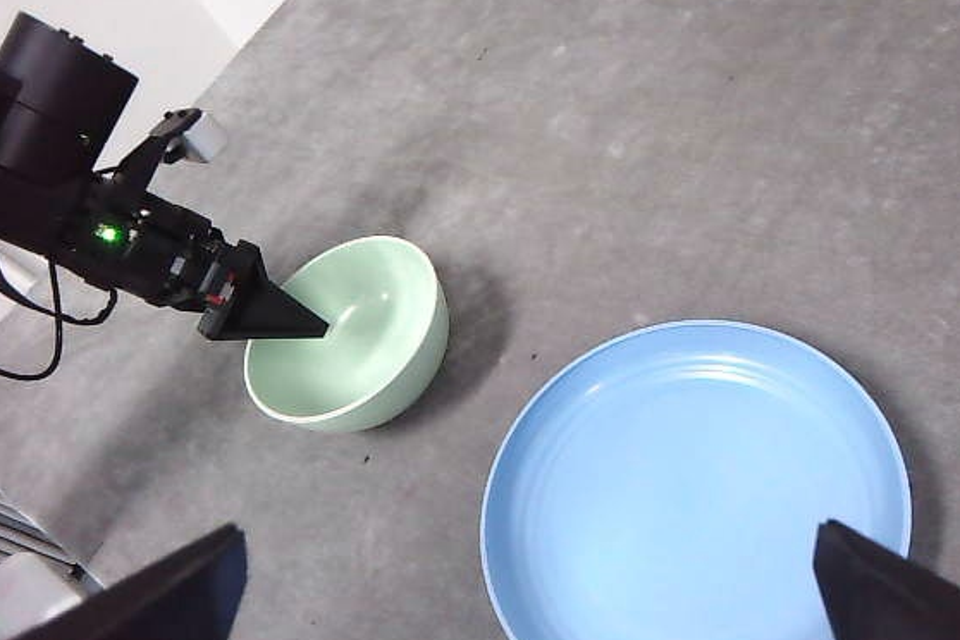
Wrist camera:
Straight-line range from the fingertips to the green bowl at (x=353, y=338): 17 inches.
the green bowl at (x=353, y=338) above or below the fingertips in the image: Above.
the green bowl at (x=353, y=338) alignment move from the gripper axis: 5 inches left, then 4 inches down.
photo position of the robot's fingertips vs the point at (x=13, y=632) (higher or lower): Higher.
